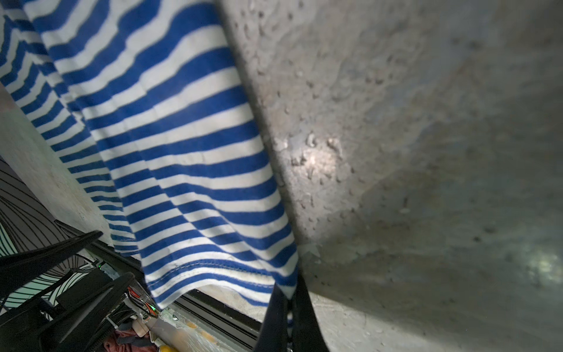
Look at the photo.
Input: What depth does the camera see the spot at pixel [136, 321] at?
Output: 59.0 cm, roughly.
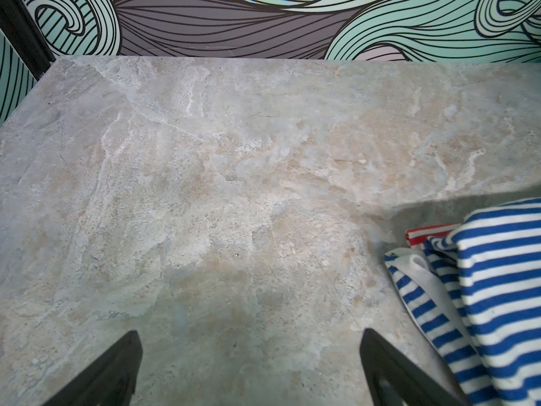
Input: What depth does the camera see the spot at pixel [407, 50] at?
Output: 41.9 cm, roughly.
